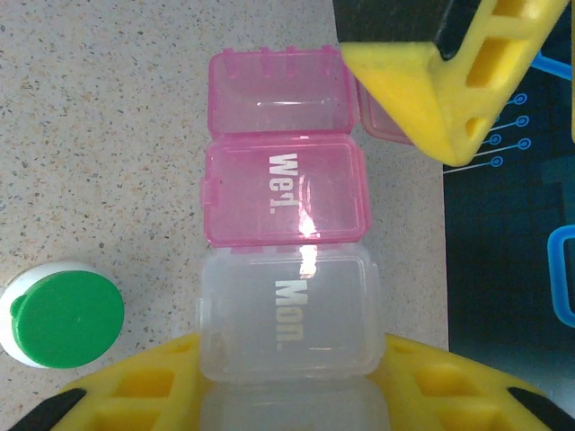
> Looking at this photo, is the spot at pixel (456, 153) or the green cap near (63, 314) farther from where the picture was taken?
Farther: the green cap near (63, 314)
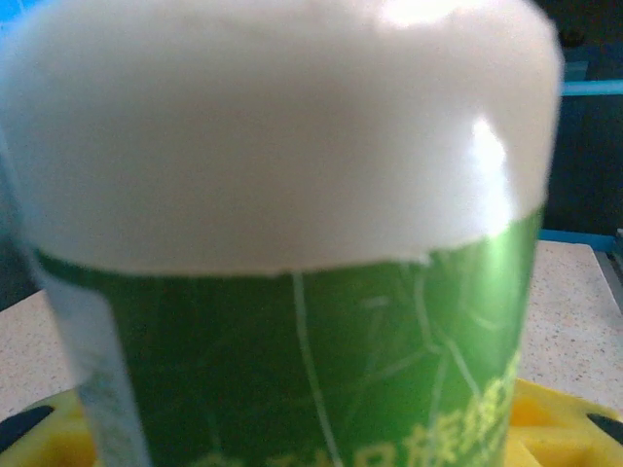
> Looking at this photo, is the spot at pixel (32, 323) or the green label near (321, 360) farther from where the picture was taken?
Farther: the spot at pixel (32, 323)
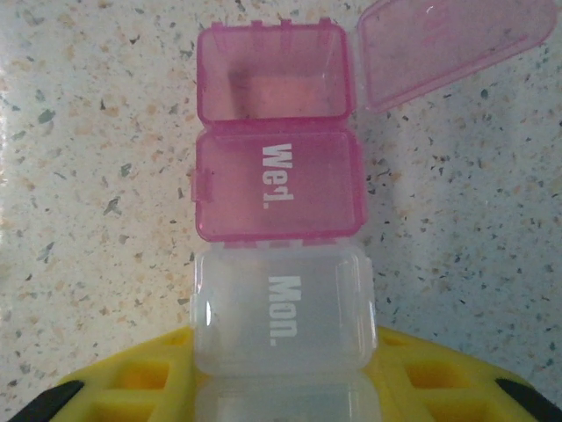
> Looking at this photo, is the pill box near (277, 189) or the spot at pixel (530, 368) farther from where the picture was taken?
Farther: the spot at pixel (530, 368)
